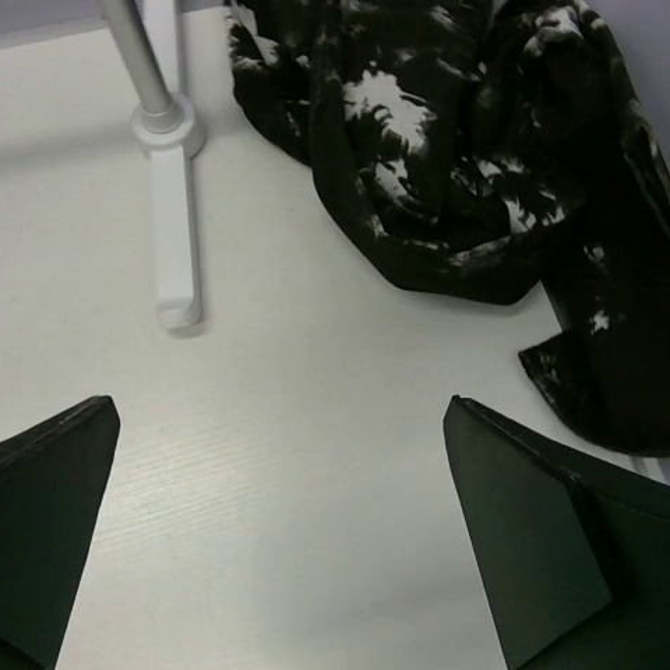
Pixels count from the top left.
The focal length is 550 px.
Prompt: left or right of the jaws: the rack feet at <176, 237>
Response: Left

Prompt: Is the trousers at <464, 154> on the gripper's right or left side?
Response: Right

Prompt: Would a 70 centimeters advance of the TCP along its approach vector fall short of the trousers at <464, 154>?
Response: No

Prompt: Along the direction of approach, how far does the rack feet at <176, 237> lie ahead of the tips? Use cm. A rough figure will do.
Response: About 25 centimeters

